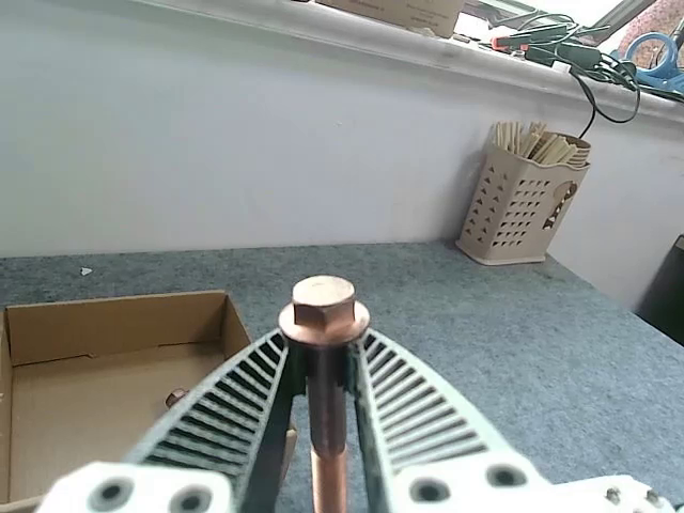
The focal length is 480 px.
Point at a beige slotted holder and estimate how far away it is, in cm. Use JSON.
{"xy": [524, 198], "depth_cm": 62.9}
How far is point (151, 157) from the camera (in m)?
0.461
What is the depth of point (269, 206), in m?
0.551
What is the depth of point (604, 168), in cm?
78.2
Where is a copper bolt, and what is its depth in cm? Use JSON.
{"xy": [324, 317], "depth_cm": 10.6}
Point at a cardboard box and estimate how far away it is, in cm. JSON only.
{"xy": [423, 16], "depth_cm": 50.5}
